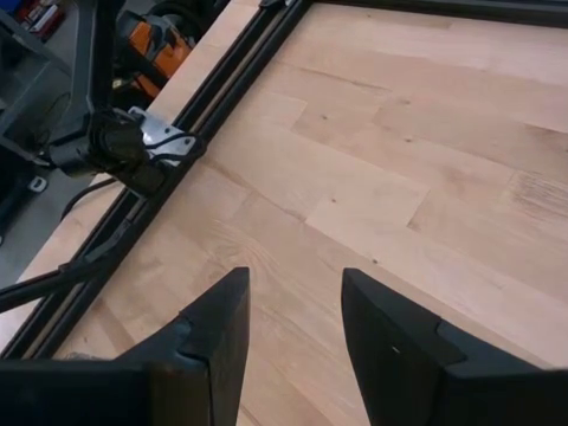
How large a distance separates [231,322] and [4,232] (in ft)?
9.162

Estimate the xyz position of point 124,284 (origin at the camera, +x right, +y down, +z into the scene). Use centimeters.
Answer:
(-21.8, 9.8, 50.8)

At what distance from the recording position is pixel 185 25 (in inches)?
74.87

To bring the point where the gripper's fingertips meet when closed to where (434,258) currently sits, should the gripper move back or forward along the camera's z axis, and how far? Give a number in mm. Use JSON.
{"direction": "forward", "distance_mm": 247}

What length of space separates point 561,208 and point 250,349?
311mm

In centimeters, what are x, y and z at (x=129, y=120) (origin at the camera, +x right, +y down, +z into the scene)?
(-19.9, -11.9, 47.8)

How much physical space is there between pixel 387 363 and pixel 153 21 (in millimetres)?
1879

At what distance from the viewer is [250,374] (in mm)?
382

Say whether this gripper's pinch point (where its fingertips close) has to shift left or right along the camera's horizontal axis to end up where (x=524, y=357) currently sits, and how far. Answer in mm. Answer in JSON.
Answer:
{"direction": "right", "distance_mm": 179}

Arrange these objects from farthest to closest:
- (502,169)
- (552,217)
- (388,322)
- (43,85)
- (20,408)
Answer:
(43,85), (502,169), (552,217), (388,322), (20,408)

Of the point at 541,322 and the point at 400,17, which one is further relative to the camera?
the point at 400,17

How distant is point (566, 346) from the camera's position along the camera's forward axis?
29.2 centimetres

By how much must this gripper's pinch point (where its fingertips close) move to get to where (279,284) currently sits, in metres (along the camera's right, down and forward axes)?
(-0.010, 0.058, 0.301)

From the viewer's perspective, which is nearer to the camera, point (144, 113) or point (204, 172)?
point (204, 172)

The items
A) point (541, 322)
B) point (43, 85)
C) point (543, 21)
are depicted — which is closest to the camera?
point (541, 322)

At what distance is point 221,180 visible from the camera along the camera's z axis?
0.511 m

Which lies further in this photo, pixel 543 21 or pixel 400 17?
pixel 400 17

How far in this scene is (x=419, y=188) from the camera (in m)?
0.390

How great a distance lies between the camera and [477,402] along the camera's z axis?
5.1 centimetres

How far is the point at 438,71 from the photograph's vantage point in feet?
1.437

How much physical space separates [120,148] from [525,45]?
45.8 centimetres

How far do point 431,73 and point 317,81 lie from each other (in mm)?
143

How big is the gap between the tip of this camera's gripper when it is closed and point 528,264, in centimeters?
29.1

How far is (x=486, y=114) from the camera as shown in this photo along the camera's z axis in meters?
0.393

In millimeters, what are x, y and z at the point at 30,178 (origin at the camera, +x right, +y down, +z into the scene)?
(-1598, -220, 2297)

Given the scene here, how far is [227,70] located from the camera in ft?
1.905
